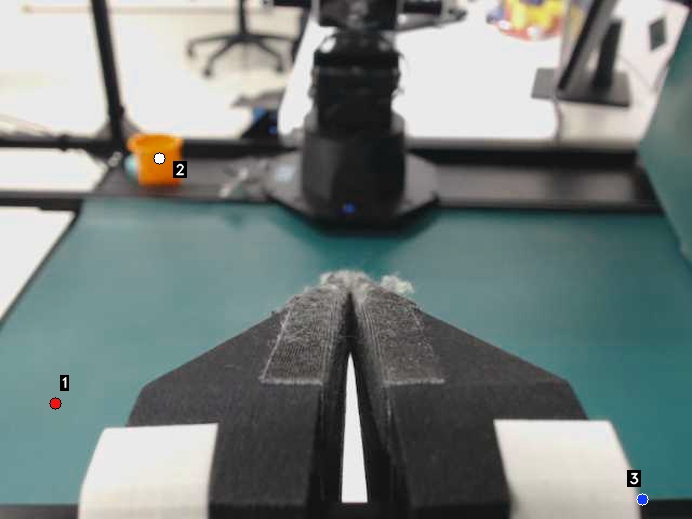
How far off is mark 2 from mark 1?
79 centimeters
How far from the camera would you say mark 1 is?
8 centimeters
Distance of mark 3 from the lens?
8 centimeters
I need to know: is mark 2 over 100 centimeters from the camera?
No
